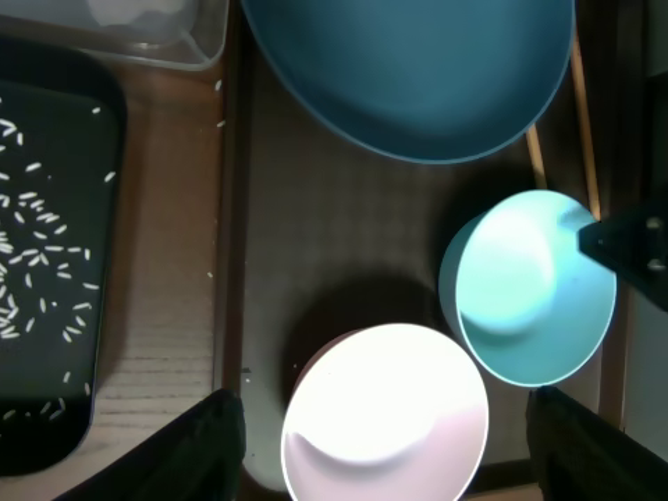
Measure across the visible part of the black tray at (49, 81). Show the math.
Physical size ≈ 20.1 cm
Edge pixels: (29, 42), (29, 472)
Size in pixels = 472 − 42 = 430 px
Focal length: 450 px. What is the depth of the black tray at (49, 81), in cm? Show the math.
Distance from the camera = focal length × physical size / size in pixels = 450 × 20.1 / 430 = 21.0 cm
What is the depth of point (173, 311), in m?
0.25
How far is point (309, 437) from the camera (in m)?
0.27
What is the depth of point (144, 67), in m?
0.24
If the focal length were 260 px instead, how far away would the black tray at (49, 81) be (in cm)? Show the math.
Distance from the camera = focal length × physical size / size in pixels = 260 × 20.1 / 430 = 12.2 cm
